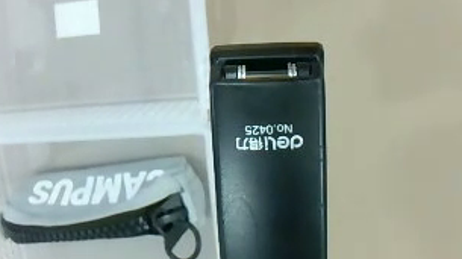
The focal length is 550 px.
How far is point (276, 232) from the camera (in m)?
0.123
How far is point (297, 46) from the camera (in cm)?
12.1
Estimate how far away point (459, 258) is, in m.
0.557
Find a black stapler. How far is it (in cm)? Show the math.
Pixel: (268, 253)
Edges: (219, 247), (325, 243)
Span in pixels = sqrt((325 - 219)^2 + (247 - 243)^2) = 106 px
Actual span ≈ 2.4 cm
Distance from the camera = focal length * actual span / span in pixels = 550 * 2.4 / 106 = 12.5 cm
